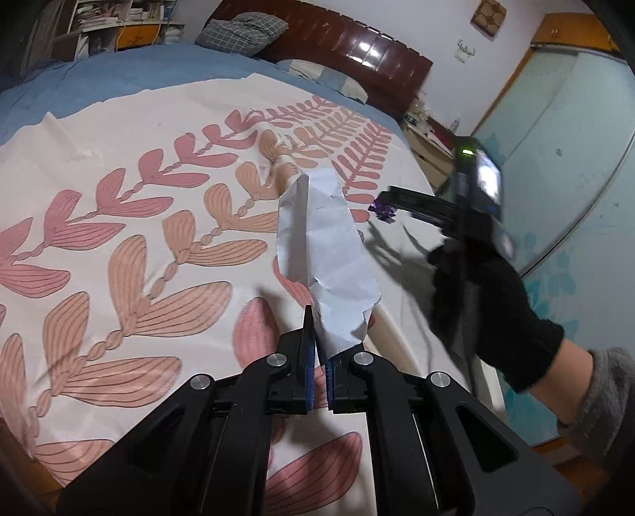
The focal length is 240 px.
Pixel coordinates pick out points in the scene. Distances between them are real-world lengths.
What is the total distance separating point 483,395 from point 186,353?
0.292 metres

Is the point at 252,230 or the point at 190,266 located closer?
the point at 190,266

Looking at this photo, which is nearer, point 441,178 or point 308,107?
point 308,107

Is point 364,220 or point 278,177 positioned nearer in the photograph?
point 278,177

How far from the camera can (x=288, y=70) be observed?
1222mm

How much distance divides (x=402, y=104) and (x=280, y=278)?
6.166 feet

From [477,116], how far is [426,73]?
608mm

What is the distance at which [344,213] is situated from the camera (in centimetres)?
9.8

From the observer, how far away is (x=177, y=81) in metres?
0.493

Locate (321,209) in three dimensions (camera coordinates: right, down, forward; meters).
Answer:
(0.002, -0.018, 0.096)

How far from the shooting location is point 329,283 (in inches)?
3.50

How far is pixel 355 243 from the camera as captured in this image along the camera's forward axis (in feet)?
0.312

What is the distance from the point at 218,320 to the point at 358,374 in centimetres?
11.1

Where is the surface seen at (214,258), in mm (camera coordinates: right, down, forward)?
(-84, 3, 188)

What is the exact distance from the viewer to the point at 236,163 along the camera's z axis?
314 mm

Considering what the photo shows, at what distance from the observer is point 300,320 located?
172 millimetres

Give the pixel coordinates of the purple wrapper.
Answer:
[381,210]

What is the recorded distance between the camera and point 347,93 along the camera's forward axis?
1.260m
